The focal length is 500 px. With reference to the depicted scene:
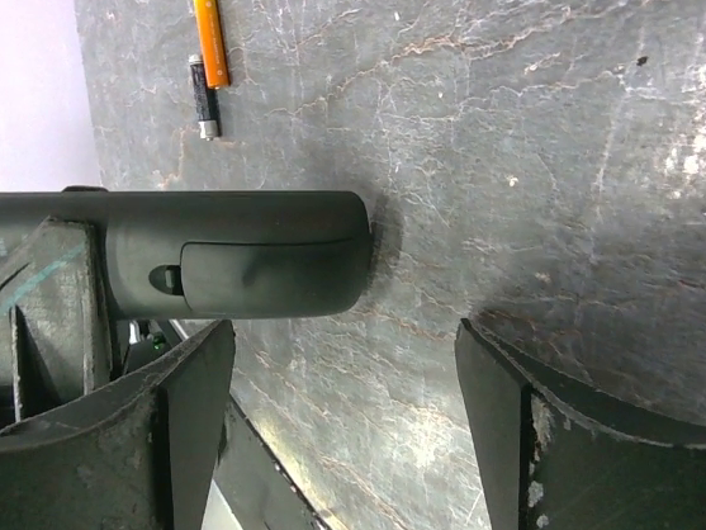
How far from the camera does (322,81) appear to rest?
0.604 ft

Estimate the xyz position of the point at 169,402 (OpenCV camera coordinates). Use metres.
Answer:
(-0.036, 0.027, 0.096)

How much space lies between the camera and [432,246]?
15.7 cm

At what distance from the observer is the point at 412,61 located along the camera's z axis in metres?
0.147

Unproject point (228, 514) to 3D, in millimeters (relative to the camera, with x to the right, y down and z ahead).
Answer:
(-106, 212, 416)

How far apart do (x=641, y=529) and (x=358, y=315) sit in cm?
14.3

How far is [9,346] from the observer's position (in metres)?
0.159

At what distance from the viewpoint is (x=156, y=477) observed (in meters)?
0.090

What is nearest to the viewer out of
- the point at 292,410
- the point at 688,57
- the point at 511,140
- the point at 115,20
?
the point at 688,57

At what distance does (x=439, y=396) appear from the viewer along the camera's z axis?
0.559 ft

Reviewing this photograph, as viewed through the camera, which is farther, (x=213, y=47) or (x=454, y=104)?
(x=213, y=47)

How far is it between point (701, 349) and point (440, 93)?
91 mm

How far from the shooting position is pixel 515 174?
5.02 inches

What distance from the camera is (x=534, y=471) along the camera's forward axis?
0.089 meters

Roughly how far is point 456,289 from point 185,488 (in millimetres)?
92

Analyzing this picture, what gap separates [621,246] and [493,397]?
44mm

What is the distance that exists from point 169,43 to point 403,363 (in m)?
0.242

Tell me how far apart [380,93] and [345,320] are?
93 mm

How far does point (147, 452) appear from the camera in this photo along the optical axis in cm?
8.6

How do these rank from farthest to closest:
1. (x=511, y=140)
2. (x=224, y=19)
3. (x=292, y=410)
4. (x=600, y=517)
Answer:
(x=292, y=410) → (x=224, y=19) → (x=511, y=140) → (x=600, y=517)

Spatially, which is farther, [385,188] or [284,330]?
[284,330]

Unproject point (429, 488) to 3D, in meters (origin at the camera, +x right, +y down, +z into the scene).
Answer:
(0.029, 0.085, 0.187)

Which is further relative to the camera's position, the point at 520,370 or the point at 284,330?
the point at 284,330
